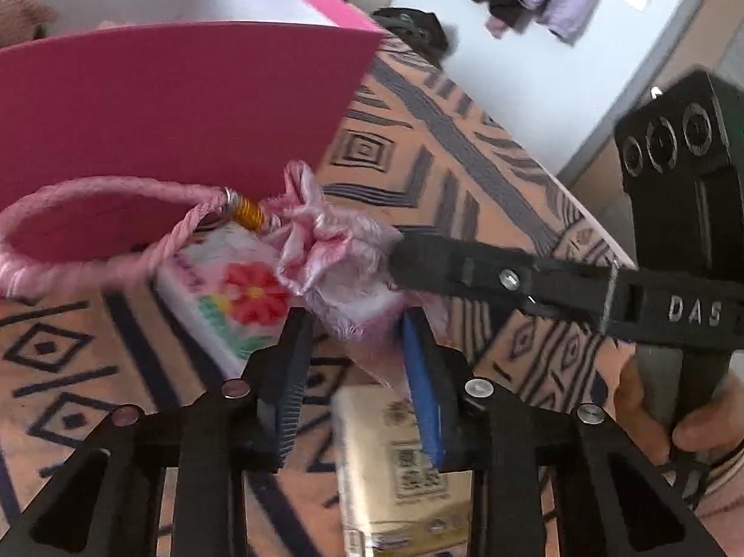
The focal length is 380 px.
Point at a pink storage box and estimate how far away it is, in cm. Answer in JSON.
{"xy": [238, 67], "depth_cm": 11.6}
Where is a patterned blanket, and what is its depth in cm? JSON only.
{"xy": [414, 124], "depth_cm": 33.7}
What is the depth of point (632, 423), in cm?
11.4
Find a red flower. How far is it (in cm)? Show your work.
Pixel: (259, 300)
Edges: (222, 291), (289, 295)
Size in pixels = sqrt((289 - 222)^2 + (295 - 291)^2) = 67 px
Physical size: about 2.6 cm
Depth = focal length * physical size / size in pixels = 380 * 2.6 / 67 = 14.7 cm
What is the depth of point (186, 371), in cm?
12.8
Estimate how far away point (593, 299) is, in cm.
8.5
